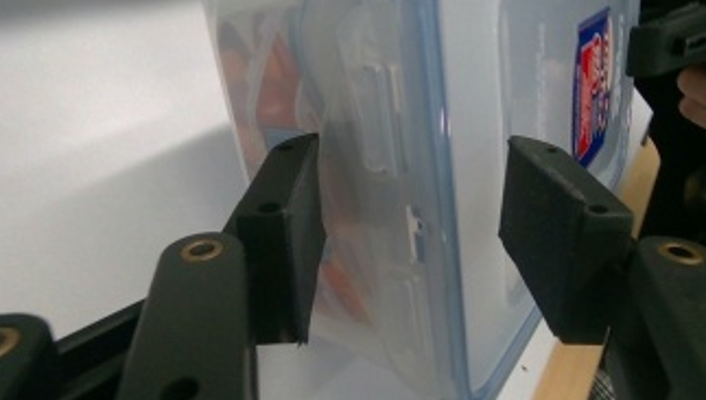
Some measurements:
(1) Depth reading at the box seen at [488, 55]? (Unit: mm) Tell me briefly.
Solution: Somewhere near 109 mm.
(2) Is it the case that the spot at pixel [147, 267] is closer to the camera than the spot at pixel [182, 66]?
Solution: Yes
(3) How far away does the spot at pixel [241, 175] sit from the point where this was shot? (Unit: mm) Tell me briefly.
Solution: Maybe 170 mm.
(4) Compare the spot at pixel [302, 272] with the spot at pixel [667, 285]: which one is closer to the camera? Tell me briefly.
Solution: The spot at pixel [667, 285], I think.
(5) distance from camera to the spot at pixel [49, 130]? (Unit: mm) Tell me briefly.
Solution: Roughly 141 mm from the viewpoint.
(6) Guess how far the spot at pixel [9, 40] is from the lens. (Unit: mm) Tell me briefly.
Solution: Depth: 146 mm.
